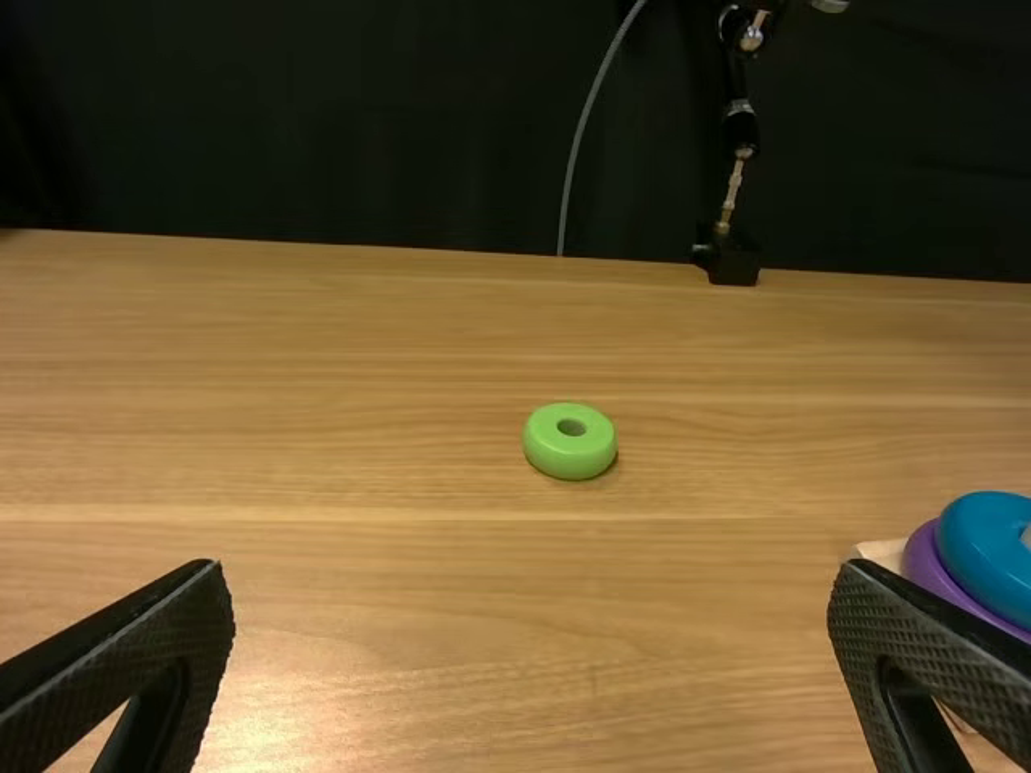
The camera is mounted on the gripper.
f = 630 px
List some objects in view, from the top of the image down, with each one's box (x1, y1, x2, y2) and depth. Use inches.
- green ring: [524, 403, 617, 480], 13.4 in
- blue ring: [936, 491, 1031, 630], 9.6 in
- purple ring: [902, 519, 1031, 644], 10.3 in

